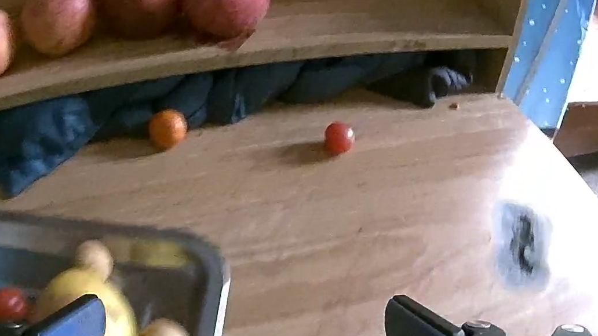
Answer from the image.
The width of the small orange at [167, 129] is 3.2 cm.
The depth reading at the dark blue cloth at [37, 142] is 32.4 cm.
